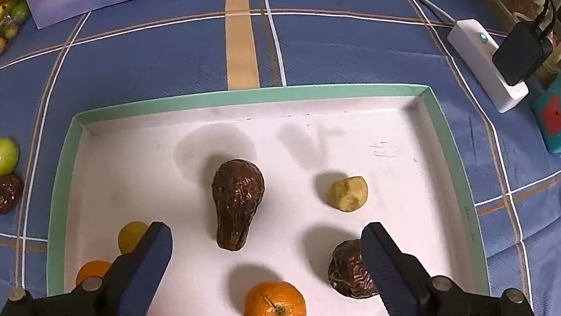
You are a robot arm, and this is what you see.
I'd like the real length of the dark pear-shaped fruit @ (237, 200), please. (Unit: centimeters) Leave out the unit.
5.3
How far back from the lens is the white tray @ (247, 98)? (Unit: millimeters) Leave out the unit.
203
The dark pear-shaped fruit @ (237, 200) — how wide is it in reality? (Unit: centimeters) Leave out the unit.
2.9
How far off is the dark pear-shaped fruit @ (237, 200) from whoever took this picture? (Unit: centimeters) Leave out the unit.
16.3
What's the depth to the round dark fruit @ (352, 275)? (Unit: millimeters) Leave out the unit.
141
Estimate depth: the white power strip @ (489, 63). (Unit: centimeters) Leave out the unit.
22.8
